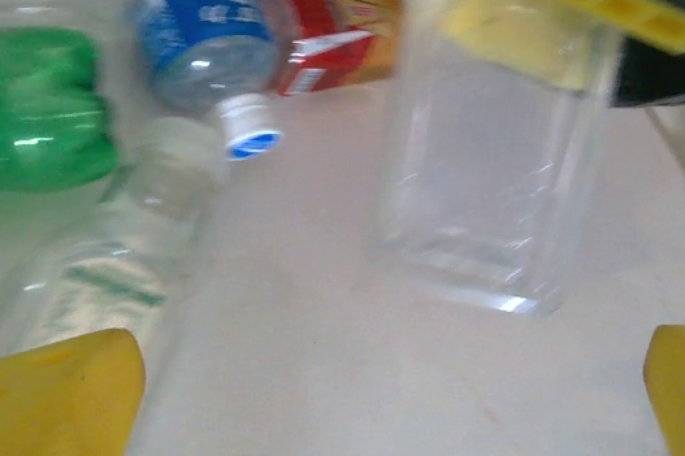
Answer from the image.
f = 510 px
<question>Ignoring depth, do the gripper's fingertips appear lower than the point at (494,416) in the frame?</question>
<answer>no</answer>
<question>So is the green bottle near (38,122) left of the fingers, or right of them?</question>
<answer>left</answer>
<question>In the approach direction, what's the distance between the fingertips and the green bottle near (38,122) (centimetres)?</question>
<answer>approx. 8.6 cm</answer>
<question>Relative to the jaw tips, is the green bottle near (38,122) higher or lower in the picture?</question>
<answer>higher</answer>
